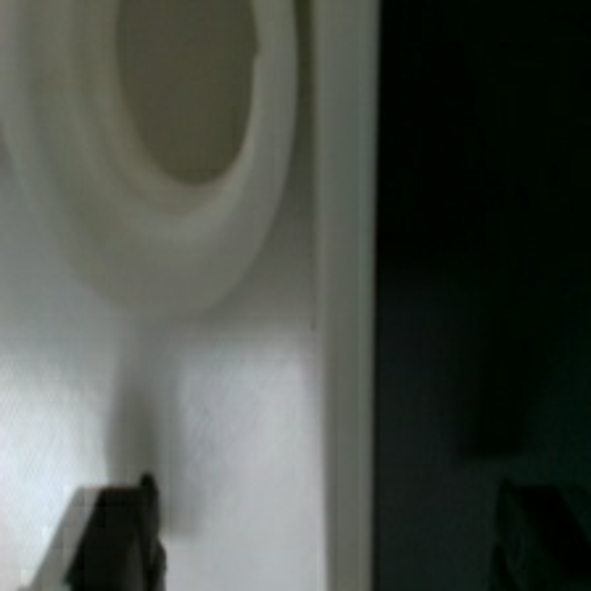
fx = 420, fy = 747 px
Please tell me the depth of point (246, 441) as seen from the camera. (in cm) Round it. I'd estimate 10 cm.
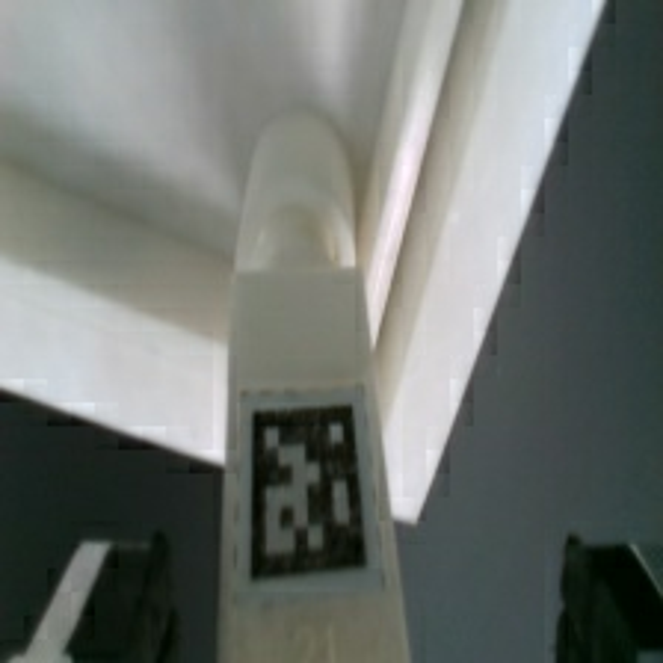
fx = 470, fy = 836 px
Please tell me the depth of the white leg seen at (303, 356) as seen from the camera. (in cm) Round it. I'd estimate 10 cm.
